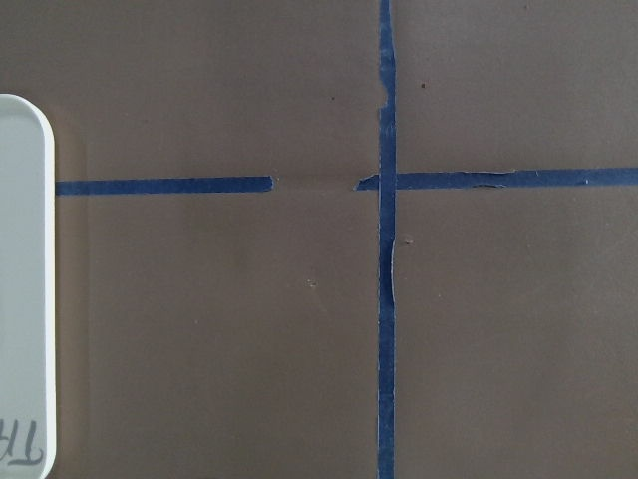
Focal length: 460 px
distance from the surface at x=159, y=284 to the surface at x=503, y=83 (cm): 24.9
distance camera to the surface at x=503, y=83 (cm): 27.2
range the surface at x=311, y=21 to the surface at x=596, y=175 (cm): 19.4
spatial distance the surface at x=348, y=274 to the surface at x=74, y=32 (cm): 24.7
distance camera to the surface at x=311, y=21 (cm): 28.9
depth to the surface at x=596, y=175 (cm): 26.5
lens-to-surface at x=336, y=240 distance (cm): 28.6
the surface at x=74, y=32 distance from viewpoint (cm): 31.2
